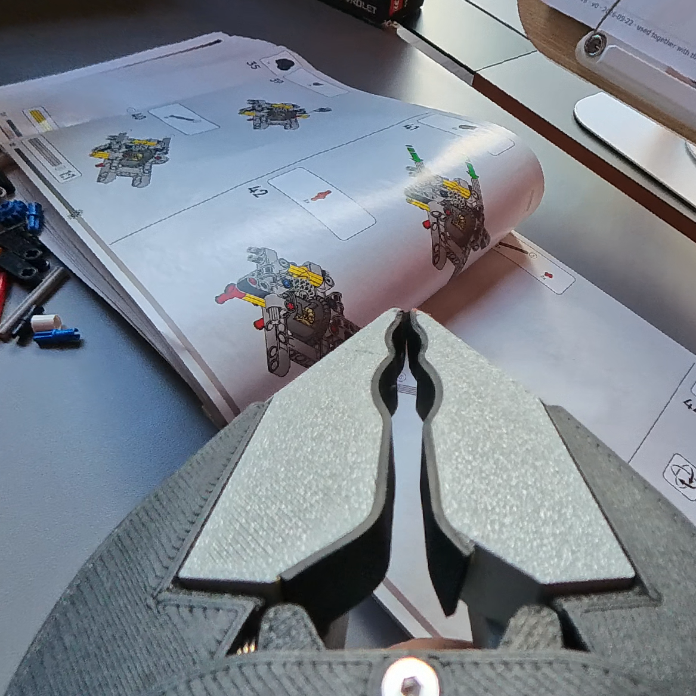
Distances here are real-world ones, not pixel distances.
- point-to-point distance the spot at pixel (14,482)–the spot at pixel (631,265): 31cm
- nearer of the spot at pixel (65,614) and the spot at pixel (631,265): The spot at pixel (65,614)
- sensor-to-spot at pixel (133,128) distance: 28cm
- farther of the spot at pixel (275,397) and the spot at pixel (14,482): The spot at pixel (14,482)
